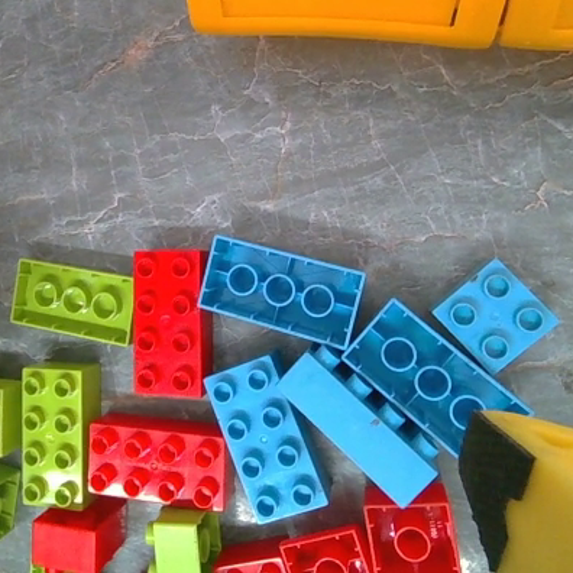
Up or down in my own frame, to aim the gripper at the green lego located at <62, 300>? down
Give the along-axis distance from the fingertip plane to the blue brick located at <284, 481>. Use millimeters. 92
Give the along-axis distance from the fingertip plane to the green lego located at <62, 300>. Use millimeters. 159
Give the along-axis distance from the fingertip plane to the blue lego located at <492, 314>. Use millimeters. 106
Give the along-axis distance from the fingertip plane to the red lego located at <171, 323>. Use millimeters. 135
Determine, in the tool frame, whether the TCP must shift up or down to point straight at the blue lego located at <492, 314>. down
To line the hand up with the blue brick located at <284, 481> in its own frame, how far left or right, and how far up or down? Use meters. 0.029 right, then 0.123 down
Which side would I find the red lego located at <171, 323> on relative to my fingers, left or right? left
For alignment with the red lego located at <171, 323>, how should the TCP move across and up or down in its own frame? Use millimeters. 18 left, then 75 down
